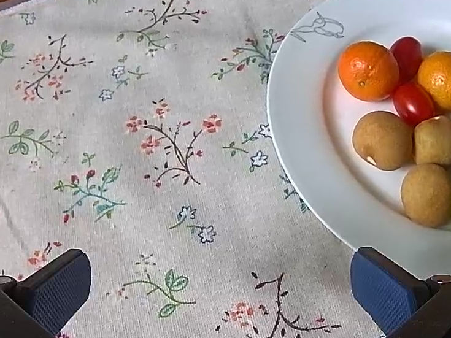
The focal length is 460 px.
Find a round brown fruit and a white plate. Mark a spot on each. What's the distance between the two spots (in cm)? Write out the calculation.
Round brown fruit: at (382, 140), depth: about 20.3 cm
White plate: at (355, 198), depth: about 20.7 cm
Offset across the image: about 3.0 cm
Depth offset = 20.7 - 20.3 = 0.4 cm
Straight-line distance = sqrt(offset across the image^2 + depth offset^2) = sqrt(3.0^2 + 0.4^2) = 3.0 cm
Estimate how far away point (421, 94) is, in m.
0.22
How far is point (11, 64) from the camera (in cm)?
29.6
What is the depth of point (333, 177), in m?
0.21
